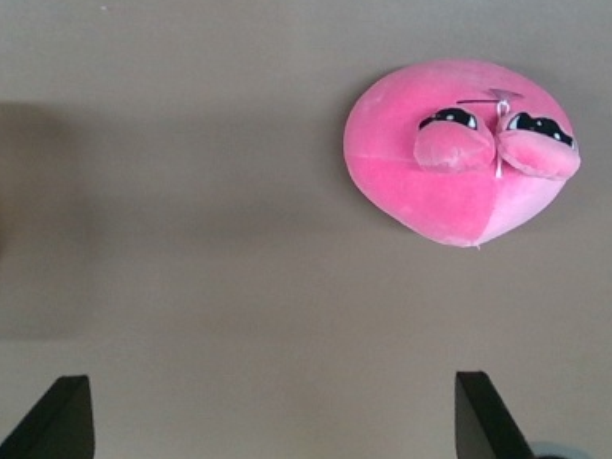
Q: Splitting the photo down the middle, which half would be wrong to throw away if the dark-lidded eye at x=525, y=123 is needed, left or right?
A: Right
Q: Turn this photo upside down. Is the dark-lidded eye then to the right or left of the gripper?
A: Left
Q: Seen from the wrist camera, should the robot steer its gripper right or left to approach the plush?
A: Right
